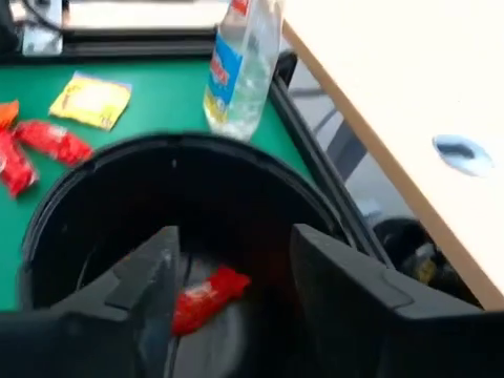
Is the fingertip distance to the red candy shorter than 40 centimetres? Yes or no?
Answer:
yes
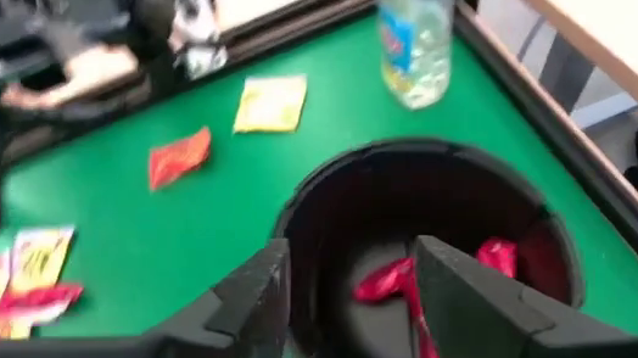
Is the fingertip distance to the red packet at pixel (387,279) shorter than 50 centimetres? Yes or no?
Answer:
yes
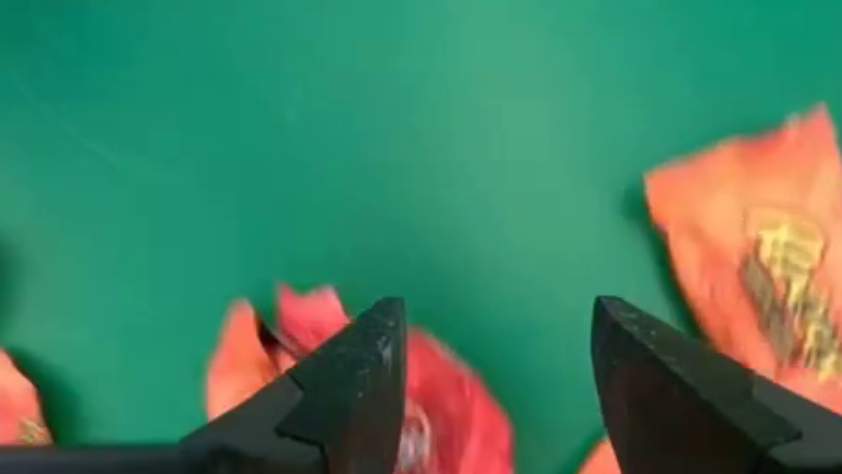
Is the fingertip distance to the red candy at pixel (447,422) shorter than 8.6 centimetres? Yes or no?
Answer:
yes
